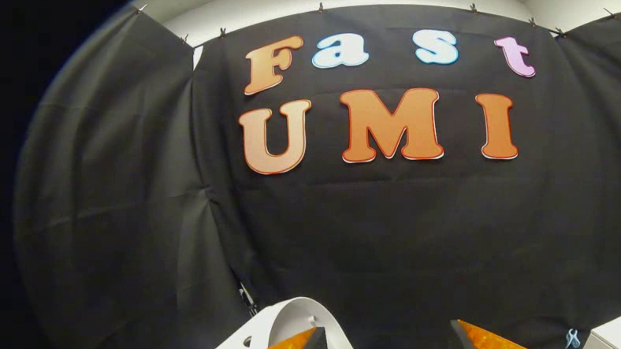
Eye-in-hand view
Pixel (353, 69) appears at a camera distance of 99 centimeters.
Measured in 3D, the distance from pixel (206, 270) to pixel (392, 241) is 74 centimeters.
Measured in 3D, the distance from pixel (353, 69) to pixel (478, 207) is 80 centimeters.
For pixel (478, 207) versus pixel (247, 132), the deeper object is pixel (247, 132).
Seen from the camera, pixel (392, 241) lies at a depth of 86 centimeters.
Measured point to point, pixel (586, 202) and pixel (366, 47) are 122 centimeters apart.
